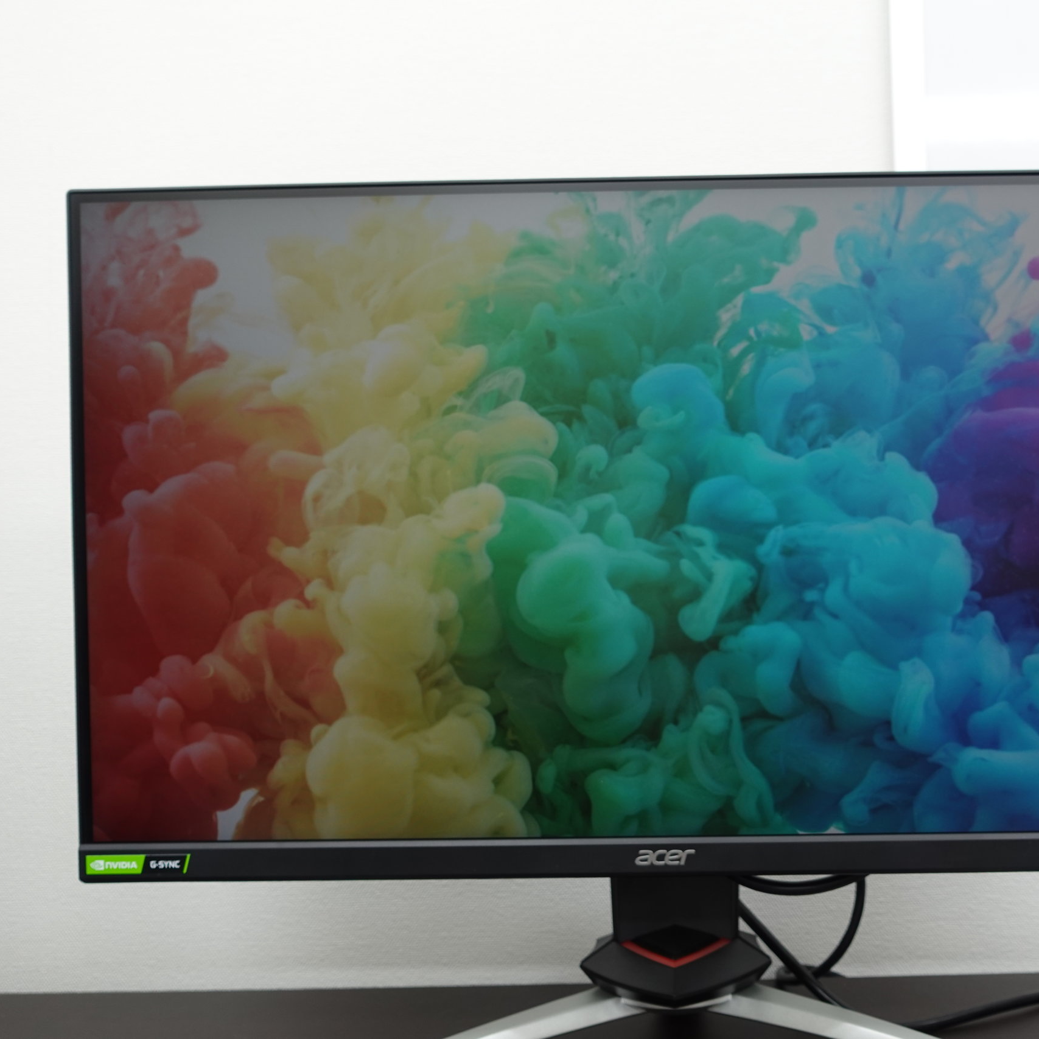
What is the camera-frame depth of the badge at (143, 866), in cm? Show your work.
Edges: (85, 865), (188, 863)
True size parallel to the image plane ≈ 5.4 cm
Apparent size = sqrt((188 - 85)^2 + (865 - 863)^2) = 103 px
Focal length ≈ 1340 px
Depth = focal length * true size / apparent size = 1340 * 5.4 / 103 = 70.3 cm
